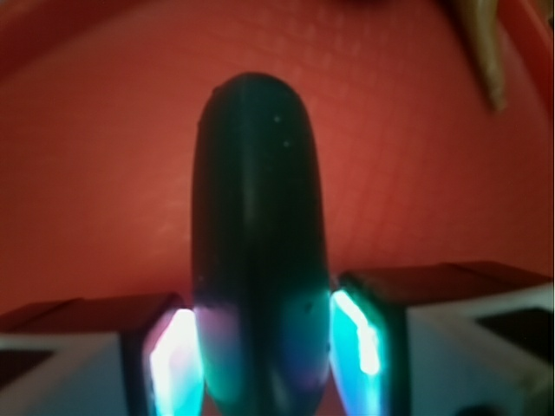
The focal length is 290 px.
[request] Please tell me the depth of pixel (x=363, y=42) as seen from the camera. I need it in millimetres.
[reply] 102 millimetres
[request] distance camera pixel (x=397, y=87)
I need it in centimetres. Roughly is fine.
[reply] 10 centimetres
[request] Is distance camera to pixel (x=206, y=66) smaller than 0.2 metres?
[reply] Yes
